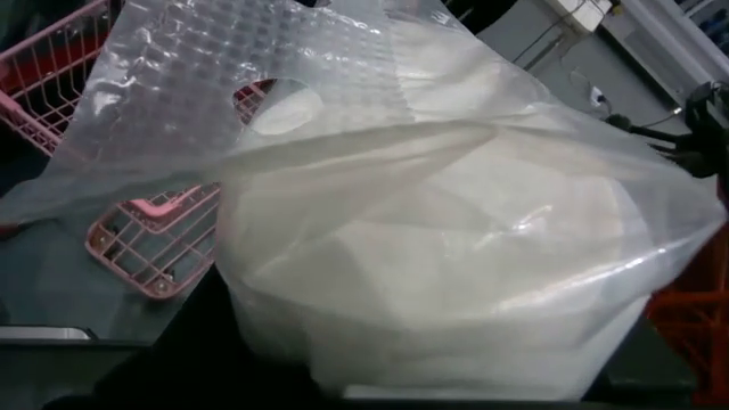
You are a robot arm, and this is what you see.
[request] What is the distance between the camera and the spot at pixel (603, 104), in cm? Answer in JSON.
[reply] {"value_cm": 234.9}
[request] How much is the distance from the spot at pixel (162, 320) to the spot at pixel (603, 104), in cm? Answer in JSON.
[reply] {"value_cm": 265.0}
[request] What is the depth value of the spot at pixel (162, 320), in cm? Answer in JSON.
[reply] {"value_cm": 103.2}
